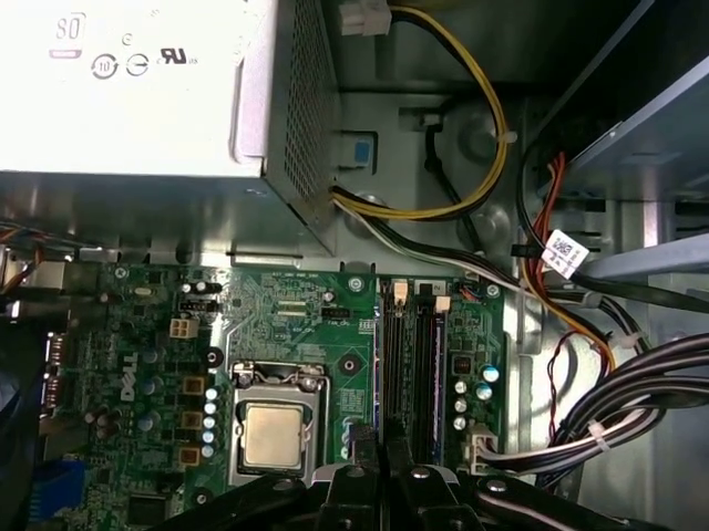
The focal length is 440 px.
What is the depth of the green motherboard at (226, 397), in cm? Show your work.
Physical span ≈ 24.0 cm
Edge pixels: (54, 397), (503, 397)
Span in the image = 503 - 54 = 449 px
Distance = focal length · physical span / span in the image = 440 · 24.0 / 449 = 23.5 cm
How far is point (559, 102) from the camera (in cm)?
21.6
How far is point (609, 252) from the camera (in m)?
0.236
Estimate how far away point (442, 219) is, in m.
0.216
